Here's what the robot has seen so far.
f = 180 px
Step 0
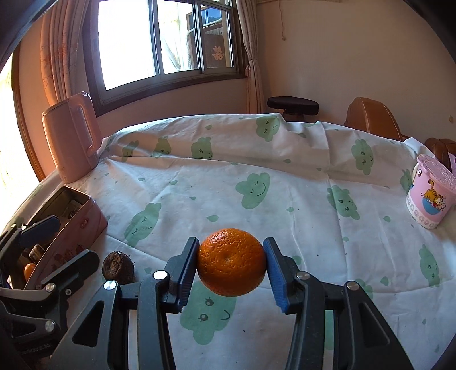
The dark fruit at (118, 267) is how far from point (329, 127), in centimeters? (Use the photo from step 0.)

36.3

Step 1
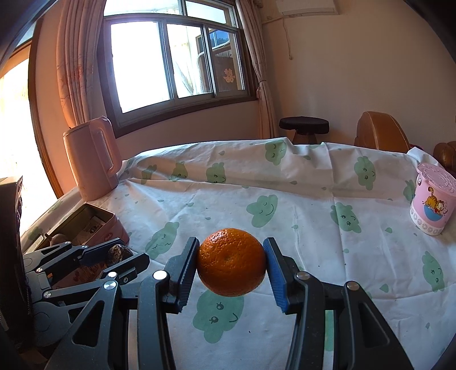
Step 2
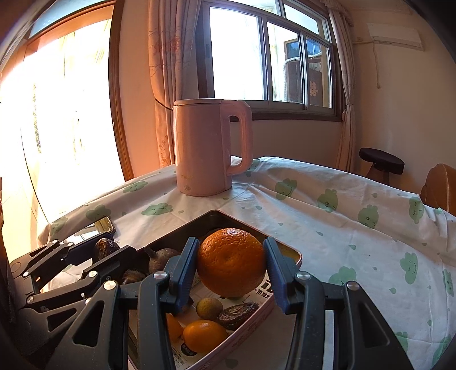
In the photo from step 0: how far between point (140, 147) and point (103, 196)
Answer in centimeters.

14.6

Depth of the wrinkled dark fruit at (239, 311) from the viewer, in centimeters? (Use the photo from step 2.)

13.1

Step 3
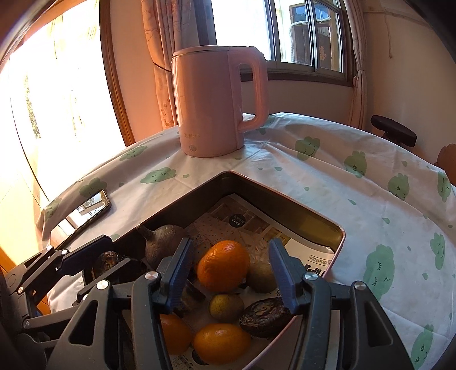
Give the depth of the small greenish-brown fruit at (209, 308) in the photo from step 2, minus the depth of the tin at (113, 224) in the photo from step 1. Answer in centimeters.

-6.4

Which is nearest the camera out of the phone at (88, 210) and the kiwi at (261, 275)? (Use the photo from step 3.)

kiwi

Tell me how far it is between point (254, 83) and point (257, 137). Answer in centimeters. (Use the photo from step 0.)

204.3

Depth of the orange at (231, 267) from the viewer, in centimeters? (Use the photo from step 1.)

9.3

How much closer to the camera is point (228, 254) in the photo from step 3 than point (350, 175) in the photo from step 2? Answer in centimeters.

21.3

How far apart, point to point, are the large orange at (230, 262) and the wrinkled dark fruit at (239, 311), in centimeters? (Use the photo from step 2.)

7.5

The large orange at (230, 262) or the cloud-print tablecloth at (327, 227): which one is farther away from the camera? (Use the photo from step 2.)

cloud-print tablecloth

